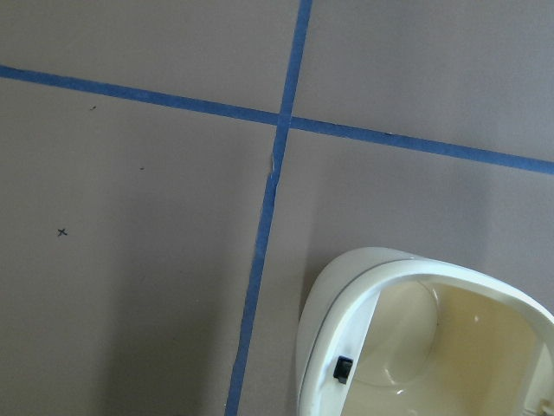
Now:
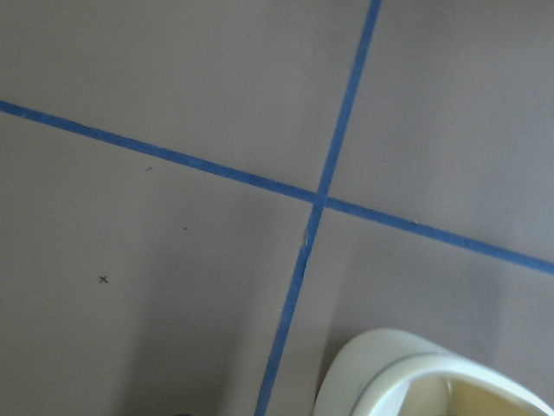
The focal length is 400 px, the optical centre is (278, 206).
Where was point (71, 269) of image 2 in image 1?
[27, 225]
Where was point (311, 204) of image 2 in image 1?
[274, 127]
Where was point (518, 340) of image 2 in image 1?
[508, 245]
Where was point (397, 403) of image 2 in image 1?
[368, 314]
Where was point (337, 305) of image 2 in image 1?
[313, 231]
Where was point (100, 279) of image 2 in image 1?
[59, 232]
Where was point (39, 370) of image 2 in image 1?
[12, 331]
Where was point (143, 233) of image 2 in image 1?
[97, 178]
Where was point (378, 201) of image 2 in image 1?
[347, 114]
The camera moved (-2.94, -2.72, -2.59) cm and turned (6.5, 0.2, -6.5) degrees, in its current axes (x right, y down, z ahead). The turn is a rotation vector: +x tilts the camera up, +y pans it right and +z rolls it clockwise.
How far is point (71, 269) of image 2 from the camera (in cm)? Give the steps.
In image 1: (27, 225)
Lens distortion: small
With the camera's turn undone = (27, 225) rotated by (-6.5, -0.2, 6.5) degrees = (20, 242)
Parallax in x = 20 - 71 = -51 px
Pixels from centre = 20 - 278 = -258 px
Depth = (focal length × move right - pixels from centre × move ahead) / parallax = (400 × (-2.94) - (-258) × (-2.59)) / (-51) = (-1176 - 668.22) / (-51) = -1844.22 / (-51) = 36.2 cm
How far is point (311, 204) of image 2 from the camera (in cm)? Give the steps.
In image 1: (274, 127)
Lens distortion: small
With the camera's turn undone = (274, 127) rotated by (-6.5, -0.2, 6.5) degrees = (279, 173)
Parallax in x = 279 - 311 = -32 px
Pixels from centre = 279 - 278 = 1 px
Depth = (focal length × move right - pixels from centre × move ahead) / parallax = (400 × (-2.94) - 1 × (-2.59)) / (-32) = (-1176 - (-2.59)) / (-32) = -1173.41 / (-32) = 36.7 cm
